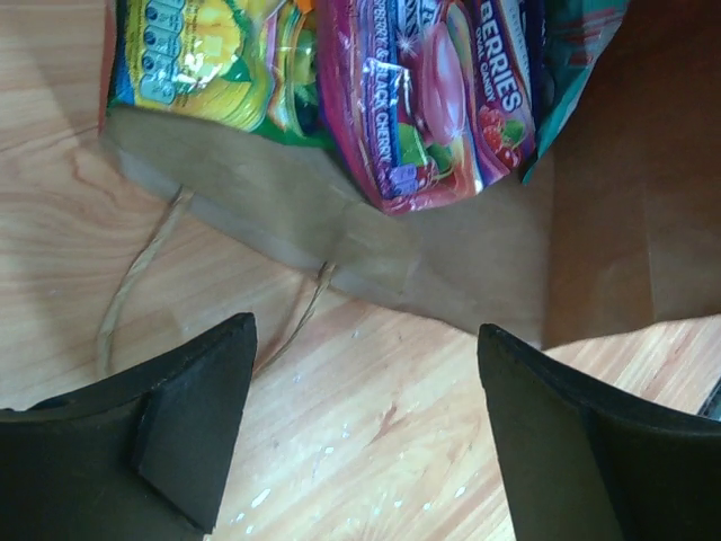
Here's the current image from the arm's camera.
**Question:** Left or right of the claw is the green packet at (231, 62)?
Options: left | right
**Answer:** left

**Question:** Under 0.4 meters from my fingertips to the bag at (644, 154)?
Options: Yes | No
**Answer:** Yes

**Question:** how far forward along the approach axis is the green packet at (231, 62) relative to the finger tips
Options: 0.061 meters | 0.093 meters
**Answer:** 0.093 meters

